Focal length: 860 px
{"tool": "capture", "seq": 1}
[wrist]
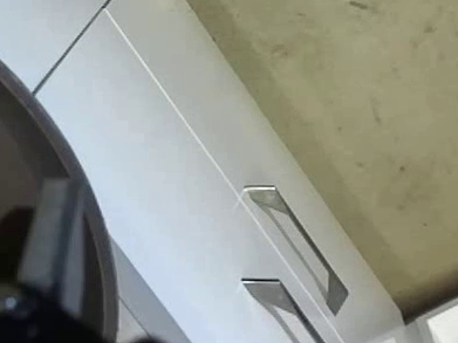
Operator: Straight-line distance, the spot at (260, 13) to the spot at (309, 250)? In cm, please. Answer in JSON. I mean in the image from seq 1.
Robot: {"value_cm": 48.9}
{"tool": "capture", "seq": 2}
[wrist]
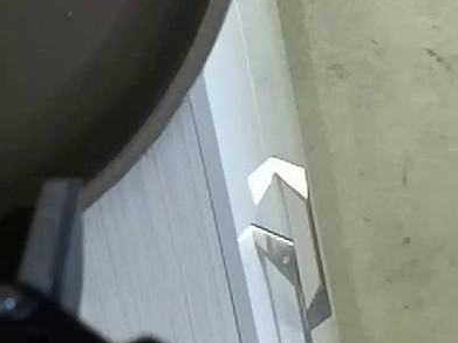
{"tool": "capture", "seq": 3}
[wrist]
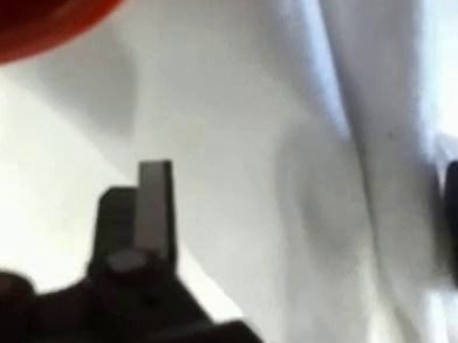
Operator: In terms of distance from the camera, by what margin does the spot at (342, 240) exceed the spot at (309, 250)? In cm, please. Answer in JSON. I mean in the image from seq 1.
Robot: {"value_cm": 37.1}
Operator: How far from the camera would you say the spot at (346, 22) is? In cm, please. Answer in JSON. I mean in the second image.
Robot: {"value_cm": 127.7}
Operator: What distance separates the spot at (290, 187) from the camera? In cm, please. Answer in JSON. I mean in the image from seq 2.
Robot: {"value_cm": 84.7}
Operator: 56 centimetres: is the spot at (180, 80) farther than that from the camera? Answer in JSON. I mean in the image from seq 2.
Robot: {"value": false}
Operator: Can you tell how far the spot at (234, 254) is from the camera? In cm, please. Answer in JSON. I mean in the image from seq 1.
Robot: {"value_cm": 76.7}
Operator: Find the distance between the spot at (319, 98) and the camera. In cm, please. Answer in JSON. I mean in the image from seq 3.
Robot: {"value_cm": 18.4}
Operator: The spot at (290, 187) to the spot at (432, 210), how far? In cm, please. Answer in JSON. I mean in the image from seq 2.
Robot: {"value_cm": 54.7}
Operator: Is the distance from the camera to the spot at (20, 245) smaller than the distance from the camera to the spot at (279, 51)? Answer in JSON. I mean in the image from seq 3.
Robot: {"value": false}
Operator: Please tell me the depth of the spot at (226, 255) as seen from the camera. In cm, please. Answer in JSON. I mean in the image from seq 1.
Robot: {"value_cm": 74.1}
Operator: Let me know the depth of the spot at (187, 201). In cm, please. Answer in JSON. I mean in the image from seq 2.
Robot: {"value_cm": 34.5}
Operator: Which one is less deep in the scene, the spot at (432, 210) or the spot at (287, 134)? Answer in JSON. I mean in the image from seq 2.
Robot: {"value": "spot at (287, 134)"}
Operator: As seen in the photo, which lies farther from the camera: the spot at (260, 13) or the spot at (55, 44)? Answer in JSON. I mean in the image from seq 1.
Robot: {"value": "spot at (260, 13)"}
